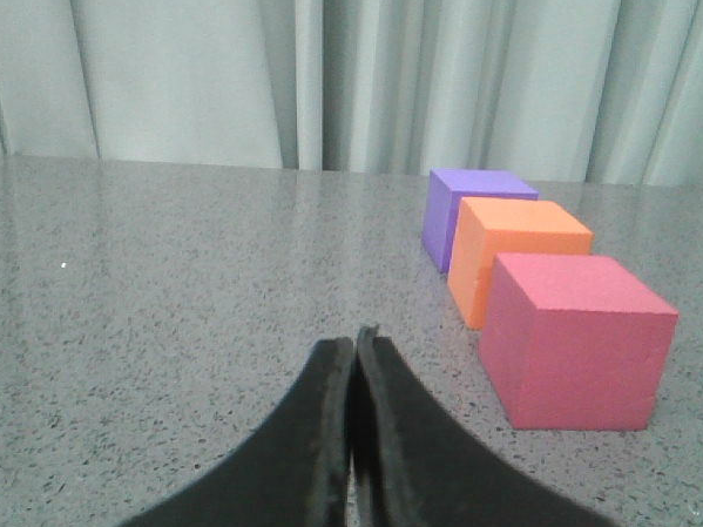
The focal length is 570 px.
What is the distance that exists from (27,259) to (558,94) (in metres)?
0.543

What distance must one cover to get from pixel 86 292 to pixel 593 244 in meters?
0.381

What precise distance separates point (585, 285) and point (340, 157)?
0.445m

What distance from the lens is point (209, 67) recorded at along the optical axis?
0.597 metres

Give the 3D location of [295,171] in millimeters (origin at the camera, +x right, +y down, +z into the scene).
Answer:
(-62, -101, 634)

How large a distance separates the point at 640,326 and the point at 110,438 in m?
0.217

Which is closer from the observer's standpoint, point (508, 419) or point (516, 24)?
point (508, 419)

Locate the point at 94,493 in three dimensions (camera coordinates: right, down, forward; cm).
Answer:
(-9.0, 8.0, 20.6)

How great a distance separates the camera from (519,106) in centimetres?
64.7

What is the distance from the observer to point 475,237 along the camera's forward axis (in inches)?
12.74

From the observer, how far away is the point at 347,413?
0.331 ft

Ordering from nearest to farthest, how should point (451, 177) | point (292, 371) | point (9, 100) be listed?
point (292, 371)
point (451, 177)
point (9, 100)

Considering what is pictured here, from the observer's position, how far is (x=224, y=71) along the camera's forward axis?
0.599m

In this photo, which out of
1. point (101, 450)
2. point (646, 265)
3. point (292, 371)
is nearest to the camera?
point (101, 450)

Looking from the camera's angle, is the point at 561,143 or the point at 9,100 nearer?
the point at 9,100

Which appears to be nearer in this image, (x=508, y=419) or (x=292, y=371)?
(x=508, y=419)

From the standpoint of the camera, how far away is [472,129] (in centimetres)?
65.5

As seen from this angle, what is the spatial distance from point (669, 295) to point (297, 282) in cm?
25.0

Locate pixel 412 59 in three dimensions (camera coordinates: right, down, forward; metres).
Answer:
(0.067, -0.226, 0.631)

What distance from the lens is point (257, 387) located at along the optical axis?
267 mm

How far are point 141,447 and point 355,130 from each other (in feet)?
1.564

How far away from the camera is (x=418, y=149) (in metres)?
0.666

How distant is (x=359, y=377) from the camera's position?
10.9cm
